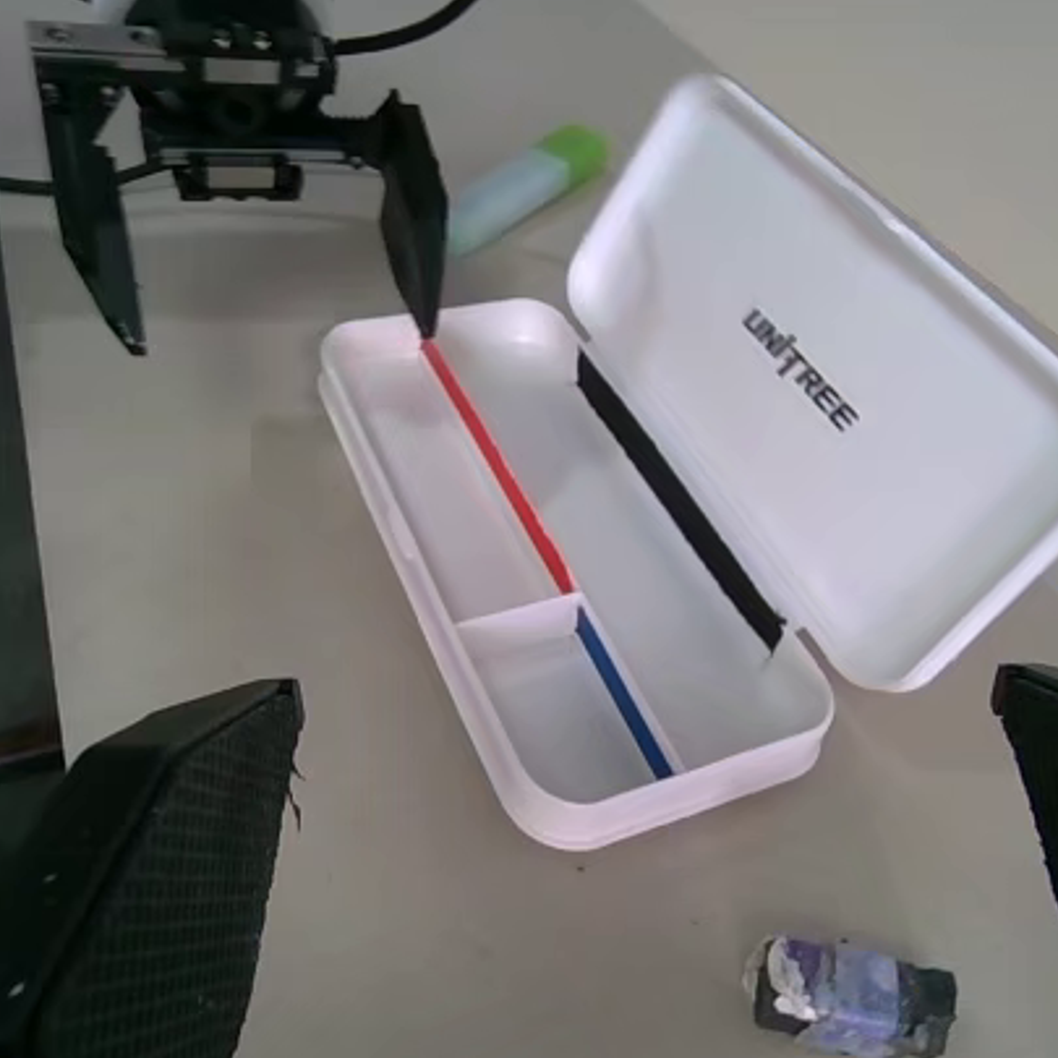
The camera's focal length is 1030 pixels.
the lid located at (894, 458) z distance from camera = 260mm
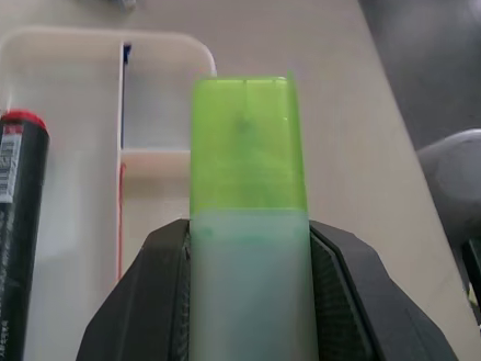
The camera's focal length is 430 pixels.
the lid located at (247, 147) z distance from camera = 95mm
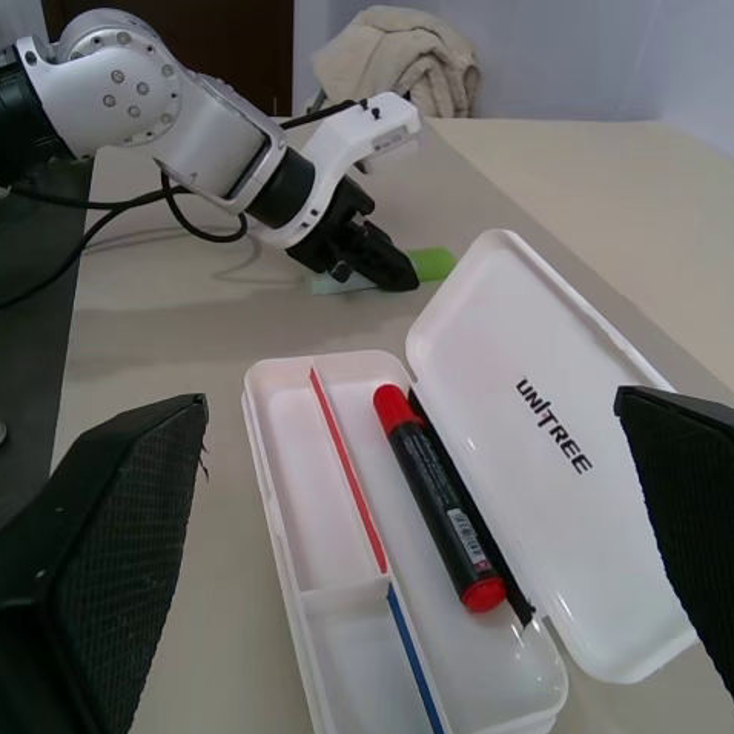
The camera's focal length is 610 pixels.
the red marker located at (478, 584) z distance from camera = 228mm
